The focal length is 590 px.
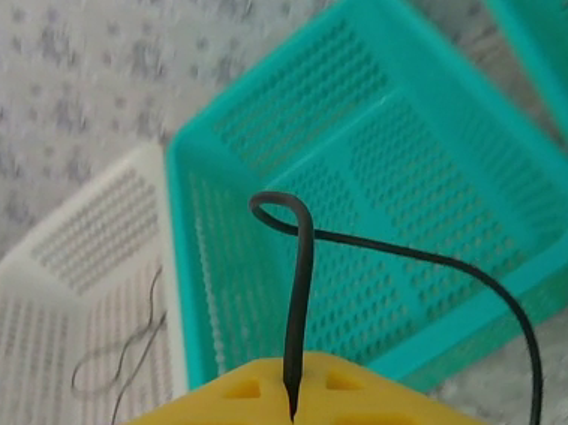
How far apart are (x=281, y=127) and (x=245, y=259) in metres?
0.15

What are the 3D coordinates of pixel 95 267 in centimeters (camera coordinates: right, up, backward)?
(-22.0, -6.3, -68.8)

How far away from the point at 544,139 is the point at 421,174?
0.18 meters

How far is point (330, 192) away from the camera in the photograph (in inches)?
21.82

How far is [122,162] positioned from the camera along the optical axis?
625mm

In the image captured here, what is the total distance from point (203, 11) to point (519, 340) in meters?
0.39

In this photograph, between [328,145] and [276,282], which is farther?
[328,145]

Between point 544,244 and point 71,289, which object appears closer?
point 544,244

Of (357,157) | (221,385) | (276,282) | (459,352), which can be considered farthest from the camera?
(357,157)

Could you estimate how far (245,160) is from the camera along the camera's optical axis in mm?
599

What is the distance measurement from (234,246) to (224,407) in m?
0.44

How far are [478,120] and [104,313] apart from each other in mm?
473

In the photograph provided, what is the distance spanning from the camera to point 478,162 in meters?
0.46

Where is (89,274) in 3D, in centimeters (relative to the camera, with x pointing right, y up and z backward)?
(-22.8, -7.2, -69.3)

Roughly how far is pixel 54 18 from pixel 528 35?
1.372 ft

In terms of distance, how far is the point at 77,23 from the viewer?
0.54 meters

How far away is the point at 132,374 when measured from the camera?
0.58 meters

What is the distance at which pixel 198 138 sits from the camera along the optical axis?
1.898ft

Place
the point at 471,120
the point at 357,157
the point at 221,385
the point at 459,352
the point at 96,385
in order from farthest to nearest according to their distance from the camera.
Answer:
1. the point at 96,385
2. the point at 357,157
3. the point at 471,120
4. the point at 459,352
5. the point at 221,385

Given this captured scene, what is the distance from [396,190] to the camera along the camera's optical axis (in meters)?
0.50

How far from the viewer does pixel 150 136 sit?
2.140 feet

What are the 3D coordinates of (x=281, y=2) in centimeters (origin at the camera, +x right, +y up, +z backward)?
(-0.3, 19.7, -53.5)

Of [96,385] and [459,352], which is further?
[96,385]
